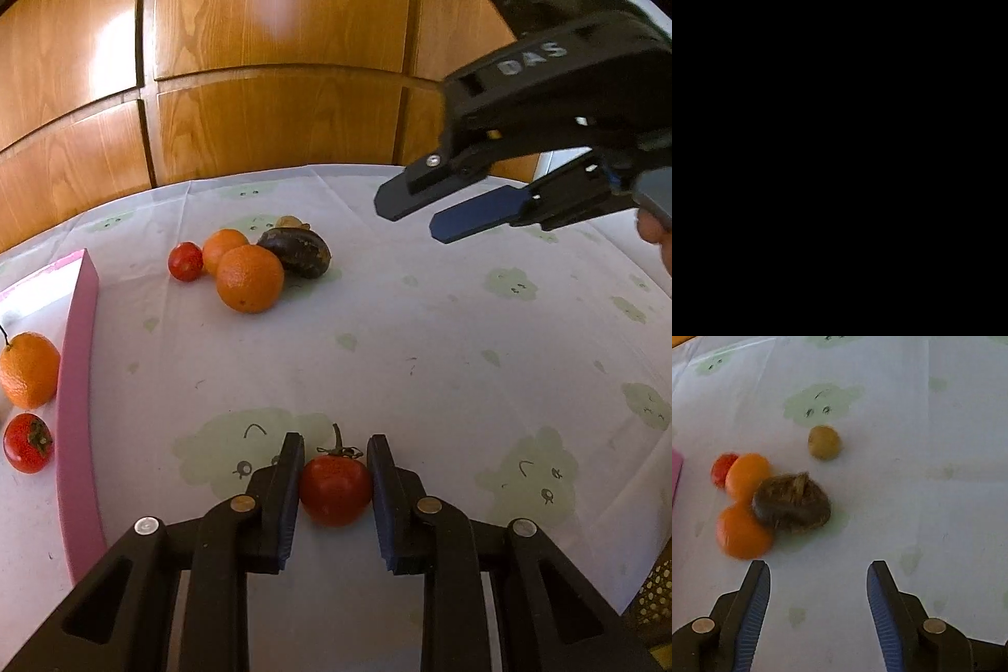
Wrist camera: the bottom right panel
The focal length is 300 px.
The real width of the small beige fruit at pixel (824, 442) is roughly 1.0 inches.
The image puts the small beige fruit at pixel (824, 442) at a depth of 8.1 inches.
